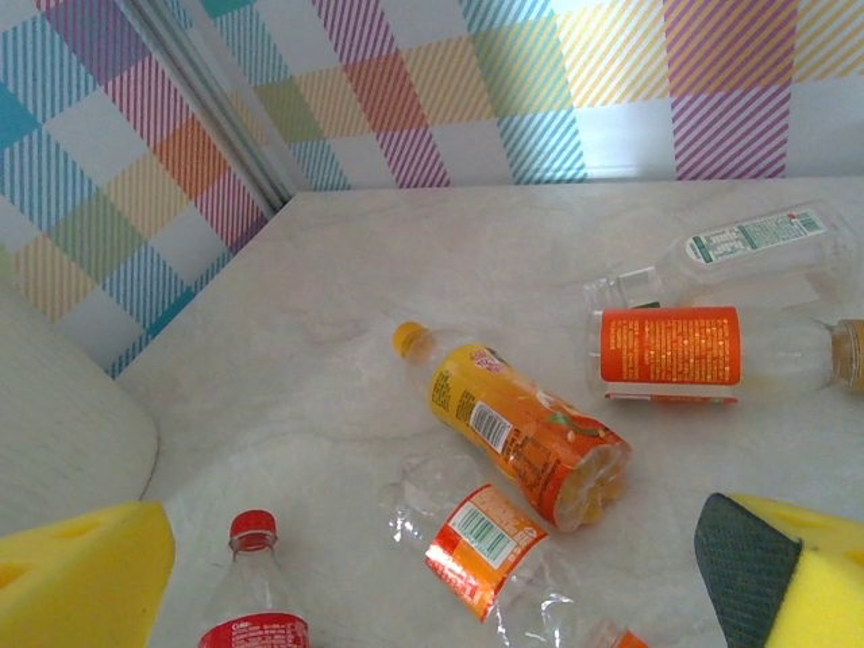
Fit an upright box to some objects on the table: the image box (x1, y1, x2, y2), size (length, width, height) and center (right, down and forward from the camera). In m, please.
1. bottle with orange label: [393, 323, 630, 532]; [0.196, 0.057, 0.063]; [0.034, 0.057, 0.361] m

